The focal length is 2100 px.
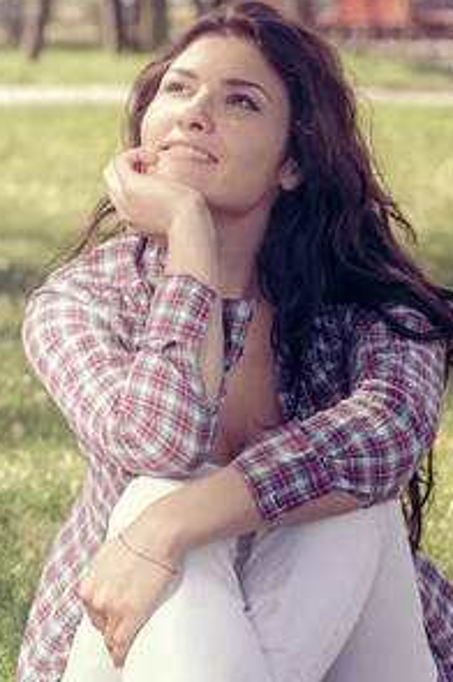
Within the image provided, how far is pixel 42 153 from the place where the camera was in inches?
651

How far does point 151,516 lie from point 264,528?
0.80 feet

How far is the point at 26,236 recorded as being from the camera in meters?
12.0

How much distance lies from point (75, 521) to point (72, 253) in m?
0.58

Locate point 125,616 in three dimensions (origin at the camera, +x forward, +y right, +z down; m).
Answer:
(3.33, -0.16, 0.44)

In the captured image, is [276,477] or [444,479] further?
[444,479]

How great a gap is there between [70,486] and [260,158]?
2462 mm

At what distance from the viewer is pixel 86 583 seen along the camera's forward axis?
135 inches

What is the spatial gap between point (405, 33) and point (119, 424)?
29.7m

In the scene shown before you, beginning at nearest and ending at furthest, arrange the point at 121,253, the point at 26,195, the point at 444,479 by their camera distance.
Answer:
the point at 121,253
the point at 444,479
the point at 26,195

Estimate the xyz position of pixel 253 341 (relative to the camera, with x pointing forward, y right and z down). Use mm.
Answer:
(3932, 50, 0)

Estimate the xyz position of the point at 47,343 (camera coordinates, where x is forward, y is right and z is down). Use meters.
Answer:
(3.79, -0.32, 0.00)

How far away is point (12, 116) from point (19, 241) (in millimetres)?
8379

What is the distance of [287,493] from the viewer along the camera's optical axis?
348 cm

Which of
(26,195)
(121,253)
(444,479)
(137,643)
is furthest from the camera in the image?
(26,195)

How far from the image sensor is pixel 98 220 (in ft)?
13.5

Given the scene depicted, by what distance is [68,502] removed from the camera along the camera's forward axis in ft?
19.6

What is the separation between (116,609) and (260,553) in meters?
0.32

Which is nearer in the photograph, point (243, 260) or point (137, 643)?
point (137, 643)

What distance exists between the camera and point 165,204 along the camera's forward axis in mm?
3745

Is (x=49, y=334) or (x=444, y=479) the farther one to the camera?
(x=444, y=479)

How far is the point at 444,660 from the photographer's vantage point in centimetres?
414

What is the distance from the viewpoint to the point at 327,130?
3950mm
